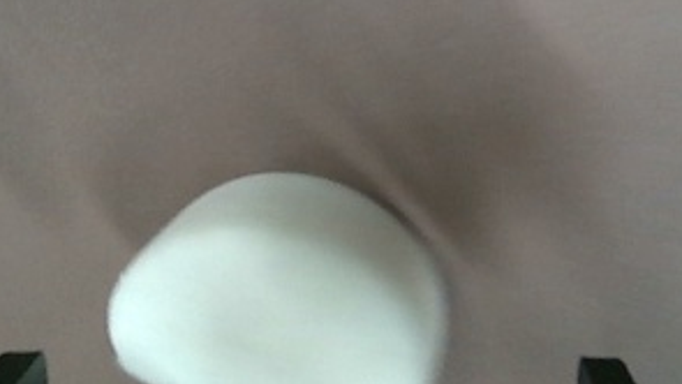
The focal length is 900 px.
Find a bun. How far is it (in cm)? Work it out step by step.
Pixel: (285, 320)
Edge pixels: (146, 246), (440, 372)
Size in the image = sqrt((440 - 146)^2 + (372 - 246)^2) = 320 px
Real size: about 5.8 cm
Distance = focal length * real size / size in the image = 900 * 5.8 / 320 = 16.3 cm
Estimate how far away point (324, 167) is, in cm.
18.2
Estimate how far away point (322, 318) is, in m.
0.156
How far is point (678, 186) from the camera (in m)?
0.170
